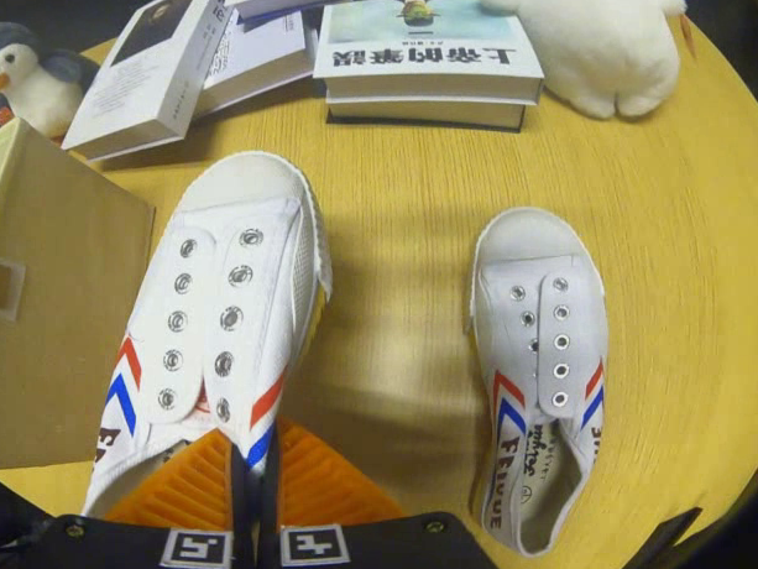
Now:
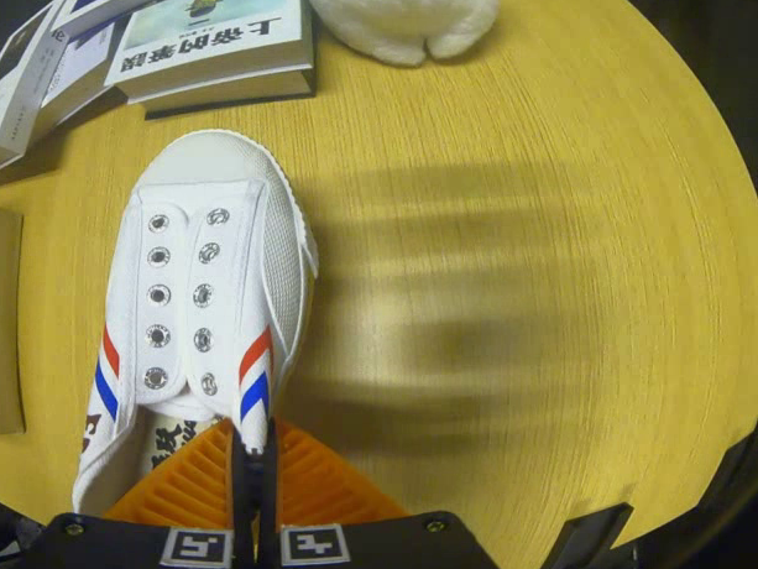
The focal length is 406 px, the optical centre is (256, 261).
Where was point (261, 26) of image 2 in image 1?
[498, 54]
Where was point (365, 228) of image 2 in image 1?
hidden
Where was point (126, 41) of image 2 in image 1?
[328, 34]
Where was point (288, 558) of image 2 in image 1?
on the gripper
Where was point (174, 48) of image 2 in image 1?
[402, 54]
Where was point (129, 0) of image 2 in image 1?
out of view
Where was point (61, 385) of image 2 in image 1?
hidden
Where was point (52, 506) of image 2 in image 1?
hidden
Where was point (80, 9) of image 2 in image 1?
out of view
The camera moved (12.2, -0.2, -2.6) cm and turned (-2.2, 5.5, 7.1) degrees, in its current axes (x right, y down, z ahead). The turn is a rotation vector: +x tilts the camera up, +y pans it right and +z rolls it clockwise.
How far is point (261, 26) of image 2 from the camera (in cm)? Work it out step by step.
In image 1: (498, 54)
Lens distortion: too large to triangulate
Estimated depth ≈ 24.5 cm
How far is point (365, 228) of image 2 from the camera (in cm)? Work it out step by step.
In image 1: hidden, so can't triangulate
Estimated depth ≈ 25.8 cm
